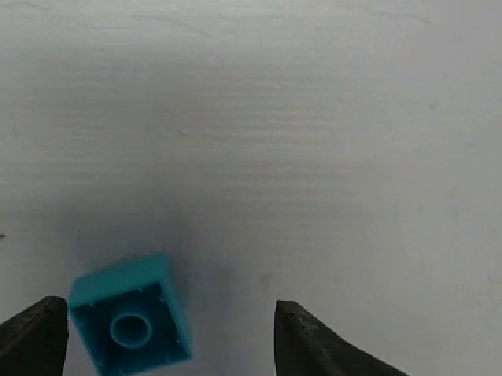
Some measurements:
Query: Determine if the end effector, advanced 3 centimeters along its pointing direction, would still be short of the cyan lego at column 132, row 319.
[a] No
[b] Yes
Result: a
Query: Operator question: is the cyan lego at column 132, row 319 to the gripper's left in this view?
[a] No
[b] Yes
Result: b
